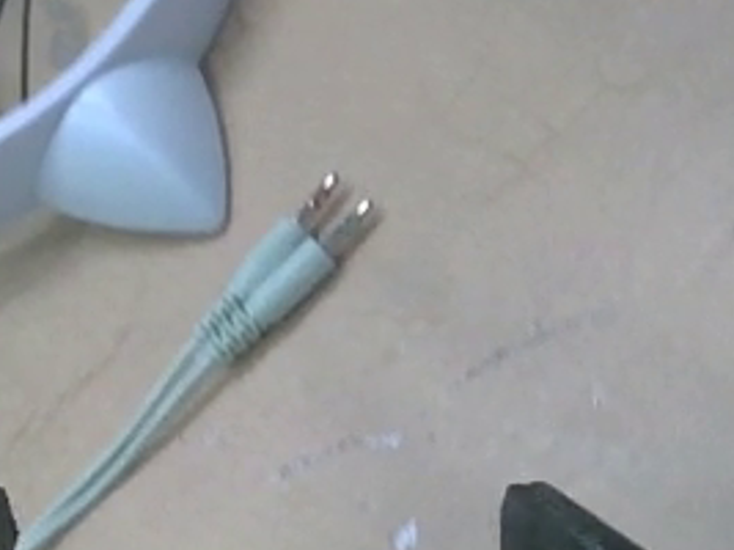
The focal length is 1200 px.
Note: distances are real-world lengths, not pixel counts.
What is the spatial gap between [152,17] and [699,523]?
0.577ft

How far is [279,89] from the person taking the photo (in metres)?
0.302

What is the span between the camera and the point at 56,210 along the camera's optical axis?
1.039ft

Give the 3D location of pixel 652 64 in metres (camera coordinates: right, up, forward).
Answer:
(0.058, 0.043, 0.257)

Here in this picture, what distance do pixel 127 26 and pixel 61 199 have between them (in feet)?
0.147

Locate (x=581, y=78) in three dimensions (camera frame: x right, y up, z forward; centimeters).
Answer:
(4.5, 4.1, 26.3)

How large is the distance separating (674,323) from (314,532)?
0.262ft

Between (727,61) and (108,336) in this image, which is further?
(108,336)

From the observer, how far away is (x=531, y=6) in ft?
0.916

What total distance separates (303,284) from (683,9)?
98mm

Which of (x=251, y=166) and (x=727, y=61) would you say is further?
(x=251, y=166)

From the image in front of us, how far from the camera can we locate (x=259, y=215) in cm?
28.4

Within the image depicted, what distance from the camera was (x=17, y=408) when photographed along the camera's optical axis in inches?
11.37

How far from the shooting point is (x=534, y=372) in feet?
0.766

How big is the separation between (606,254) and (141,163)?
11.3cm

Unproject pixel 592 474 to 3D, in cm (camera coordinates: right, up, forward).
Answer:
(4.0, -3.6, 21.9)

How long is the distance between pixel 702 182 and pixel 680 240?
1.3cm

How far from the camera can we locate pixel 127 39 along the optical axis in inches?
11.44

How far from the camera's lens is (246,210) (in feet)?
0.941

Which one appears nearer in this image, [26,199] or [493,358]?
[493,358]

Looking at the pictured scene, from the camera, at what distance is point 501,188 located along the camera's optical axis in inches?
10.16
